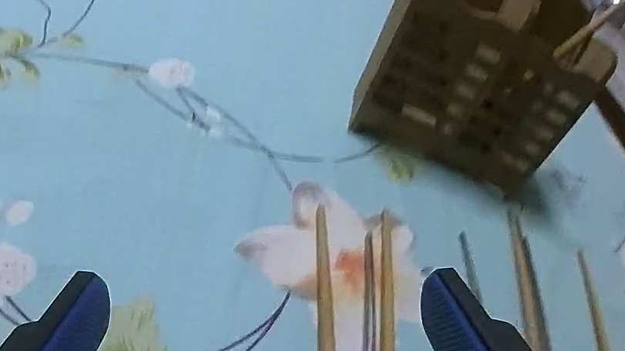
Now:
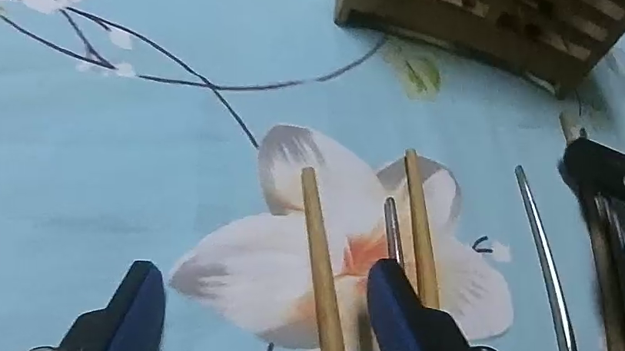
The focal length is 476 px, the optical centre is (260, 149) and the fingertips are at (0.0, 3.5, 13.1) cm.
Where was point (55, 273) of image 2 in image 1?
[163, 232]
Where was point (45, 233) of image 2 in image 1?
[159, 210]
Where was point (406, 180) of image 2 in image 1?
[380, 226]
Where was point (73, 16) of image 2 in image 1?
[183, 93]
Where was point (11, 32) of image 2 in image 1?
[141, 93]
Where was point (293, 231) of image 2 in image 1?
[307, 238]
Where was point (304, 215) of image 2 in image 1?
[315, 231]
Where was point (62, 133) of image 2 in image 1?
[174, 158]
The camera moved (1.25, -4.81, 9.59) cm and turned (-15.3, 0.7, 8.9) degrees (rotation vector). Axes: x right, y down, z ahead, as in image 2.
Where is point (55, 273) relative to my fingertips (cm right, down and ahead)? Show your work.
Match in image 1: (163, 232)
Lens distortion: significant, but it mostly cancels in the depth
With the camera's turn undone = (163, 232) rotated by (15.3, -0.7, -8.9) degrees = (162, 119)
Parallax in y = 119 − 273 = -154 px
Pixels from centre = 119 − 149 = -30 px
Depth = (focal length × move down − pixels from centre × move ahead) / parallax = (476 × (-4.81) − (-30) × 9.59) / (-154) = (-2289.56 − (-287.7)) / (-154) = -2001.86 / (-154) = 13.0 cm
Right of the camera ≈ -6.2 cm
Down from the camera ≈ 3.7 cm
Offset = (right, down, depth) − fingertips = (-6.2, 3.7, 13.0) − (0.0, 3.5, 13.1) = (-6.2, 0.2, -0.1) cm
Is that point where the fingertips would close? no
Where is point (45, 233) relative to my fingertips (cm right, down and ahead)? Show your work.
Match in image 1: (159, 210)
Lens distortion: significant, but it mostly cancels in the depth
With the camera's turn undone = (159, 210) rotated by (15.3, -0.7, -8.9) degrees = (154, 98)
Parallax in y = 98 − 233 = -135 px
Pixels from centre = 98 − 149 = -51 px
Depth = (focal length × move down − pixels from centre × move ahead) / parallax = (476 × (-4.81) − (-51) × 9.59) / (-135) = (-2289.56 − (-489.09)) / (-135) = -1800.47 / (-135) = 13.3 cm
Right of the camera ≈ -6.6 cm
Down from the camera ≈ 2.6 cm
Offset = (right, down, depth) − fingertips = (-6.6, 2.6, 13.3) − (0.0, 3.5, 13.1) = (-6.6, -0.9, 0.2) cm
Is that point where the fingertips would close? no
